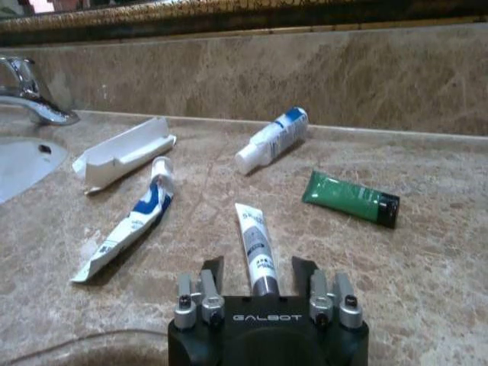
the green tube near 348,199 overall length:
9.8 cm.
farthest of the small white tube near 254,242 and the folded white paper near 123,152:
The folded white paper.
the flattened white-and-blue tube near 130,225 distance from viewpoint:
27.9 cm.
